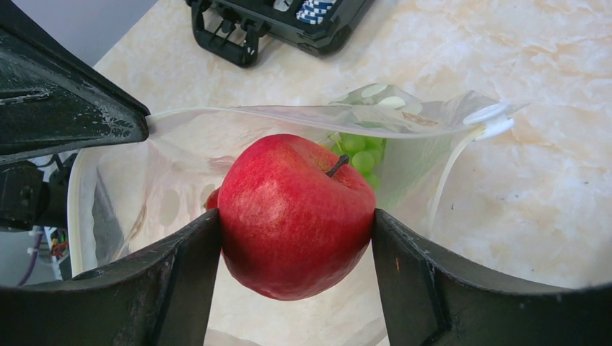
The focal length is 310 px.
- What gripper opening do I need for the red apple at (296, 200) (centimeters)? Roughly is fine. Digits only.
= 7
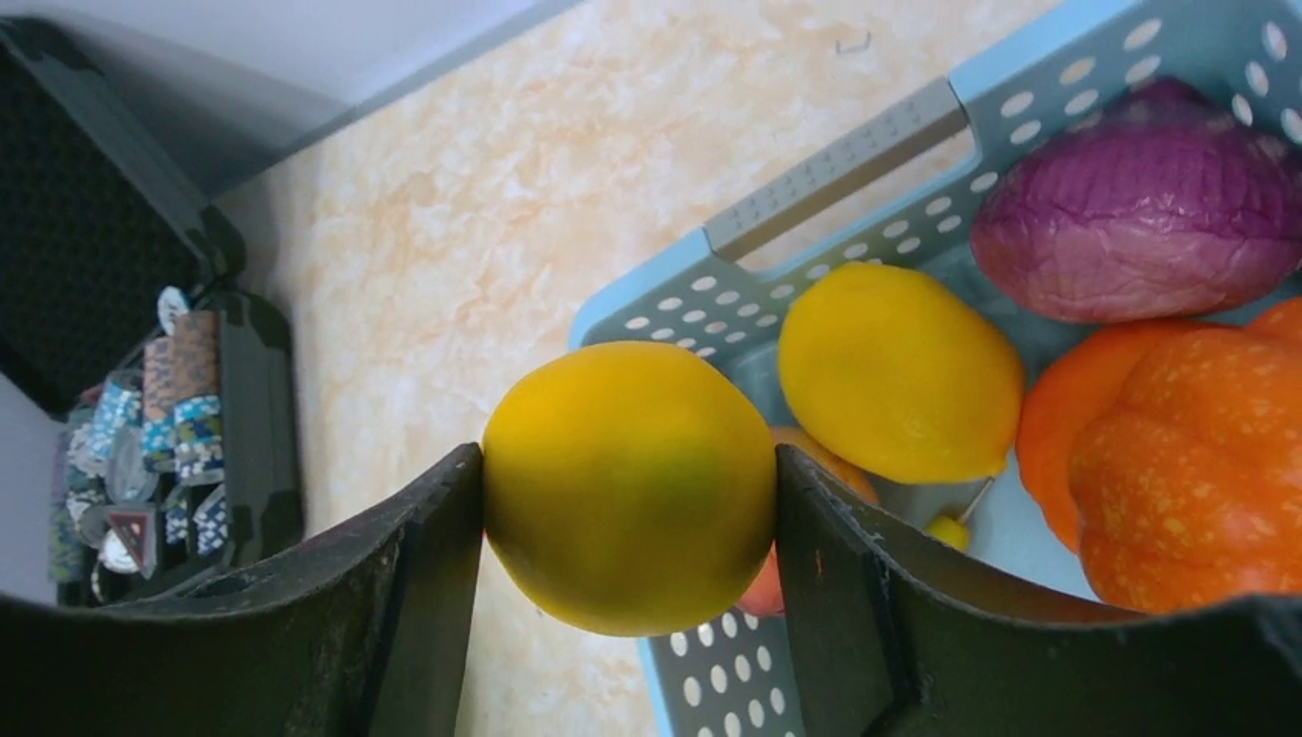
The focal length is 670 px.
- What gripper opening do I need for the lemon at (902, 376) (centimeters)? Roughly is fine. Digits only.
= 8
